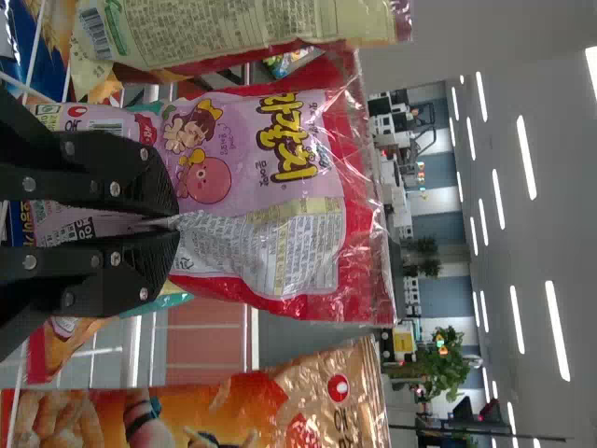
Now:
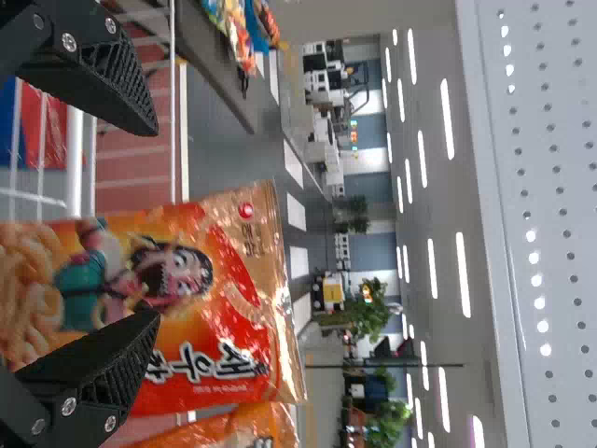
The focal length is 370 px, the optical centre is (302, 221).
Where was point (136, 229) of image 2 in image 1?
[197, 420]
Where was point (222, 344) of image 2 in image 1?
out of view
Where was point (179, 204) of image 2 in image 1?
[251, 374]
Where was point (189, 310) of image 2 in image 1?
out of view
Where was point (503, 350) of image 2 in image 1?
out of view
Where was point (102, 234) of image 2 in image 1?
[154, 428]
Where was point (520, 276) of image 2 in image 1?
out of view
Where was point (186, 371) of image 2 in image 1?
out of view
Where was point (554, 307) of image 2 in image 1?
out of view
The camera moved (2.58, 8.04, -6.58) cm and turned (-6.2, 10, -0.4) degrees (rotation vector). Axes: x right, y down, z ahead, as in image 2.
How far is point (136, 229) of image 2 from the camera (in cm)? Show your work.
Same point in image 1: (197, 420)
Lens distortion: small
With the camera's turn undone = (197, 420) rotated by (6.2, -10, 0.4) degrees = (129, 381)
Parallax in y = 381 - 229 = 152 px
Pixels from centre = 381 - 221 = 160 px
Depth = (focal length * move down - pixels from centre * move ahead) / parallax = (370 * 8.04 - 160 * (-6.58)) / 152 = (2974.8 - (-1052.8)) / 152 = 4027.6 / 152 = 26.5 cm
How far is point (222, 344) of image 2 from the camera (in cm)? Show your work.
Same point in image 1: out of view, so can't triangulate
Depth ≈ 24.7 cm
